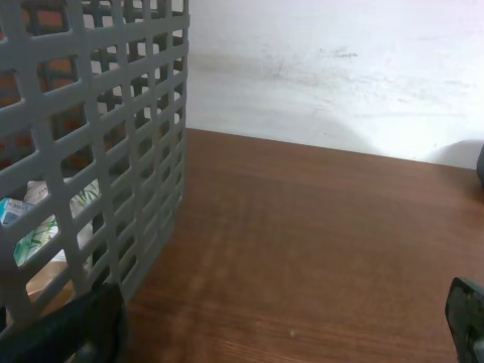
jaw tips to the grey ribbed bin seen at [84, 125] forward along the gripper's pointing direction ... 10.4 cm
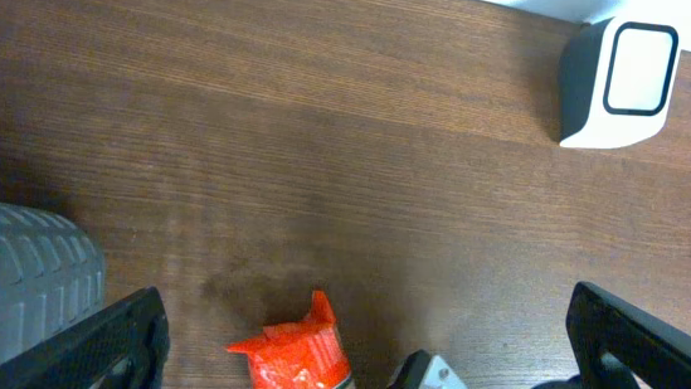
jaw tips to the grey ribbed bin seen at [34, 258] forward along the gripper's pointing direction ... 11.3 cm
